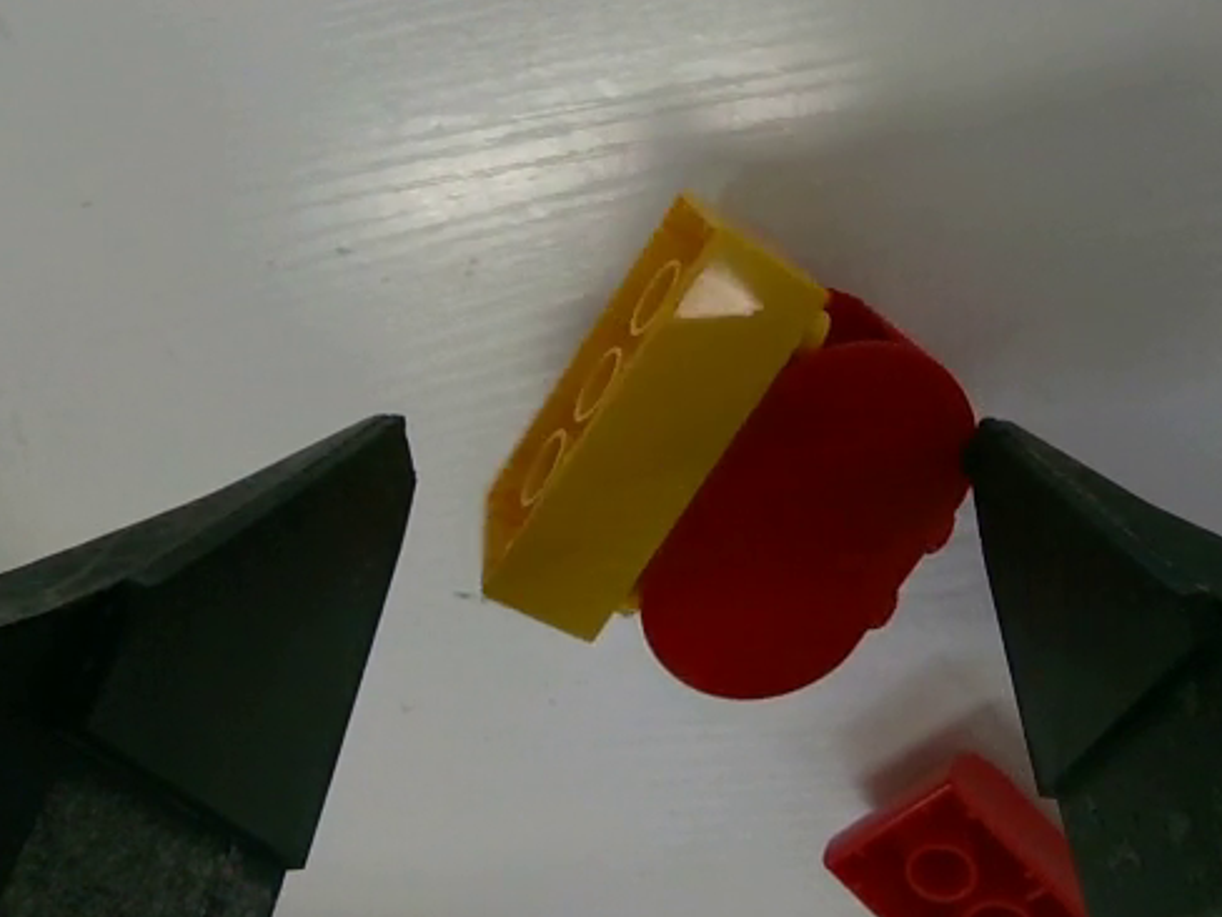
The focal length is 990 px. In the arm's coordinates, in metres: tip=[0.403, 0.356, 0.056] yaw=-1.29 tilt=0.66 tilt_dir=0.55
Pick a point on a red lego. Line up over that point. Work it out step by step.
Red lego: pixel (962, 855)
Going straight down, the gripper lands at: (686, 447)
Error right in the image ≈ 0.046 m
Error up in the image ≈ -0.084 m
Image right, in the arm's axes = (cos(yaw), sin(yaw)) = (cos(-1.29), sin(-1.29)) = (0.277, -0.961)
Image up, in the arm's axes = (-sin(yaw), cos(yaw)) = (0.961, 0.277)
Move = error right * image right + error up * image up = 0.046 * (0.277, -0.961) + (-0.084) * (0.961, 0.277) = (-0.068, -0.067) m
Goal = tip + move = (0.403, 0.356) + (-0.068, -0.067) = (0.335, 0.289) m
Length of the move = sqrt((-0.068)^2 + (-0.067)^2) = 0.095 m
Lined up before the move (within 0.02 m)? 0.095 >= 0.02, so no
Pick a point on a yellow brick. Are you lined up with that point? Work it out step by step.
Yellow brick: pixel (712, 314)
Going straight down, the gripper lands at: (686, 447)
Error right in the image ≈ 0.005 m
Error up in the image ≈ 0.022 m
Image right, in the arm's axes = (cos(yaw), sin(yaw)) = (cos(-1.29), sin(-1.29)) = (0.277, -0.961)
Image up, in the arm's axes = (-sin(yaw), cos(yaw)) = (0.961, 0.277)
Move = error right * image right + error up * image up = 0.005 * (0.277, -0.961) + 0.022 * (0.961, 0.277) = (0.023, 0.001) m
Goal = tip + move = (0.403, 0.356) + (0.023, 0.001) = (0.426, 0.357) m
Length of the move = sqrt(0.023^2 + 0.001^2) = 0.023 m
Lined up (within 0.02 m)? 0.023 >= 0.02, so no
